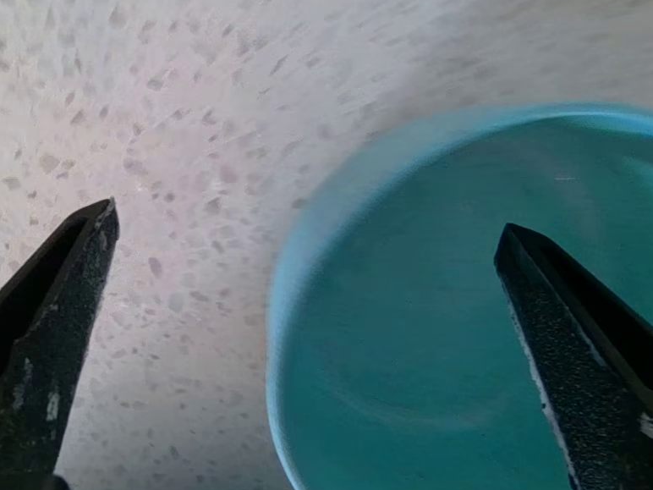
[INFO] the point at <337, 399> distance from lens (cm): 17.6
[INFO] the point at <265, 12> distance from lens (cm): 14.2
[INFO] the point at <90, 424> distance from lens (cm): 16.5
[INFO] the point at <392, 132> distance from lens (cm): 15.9
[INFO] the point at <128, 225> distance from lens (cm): 15.1
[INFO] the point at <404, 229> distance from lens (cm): 16.5
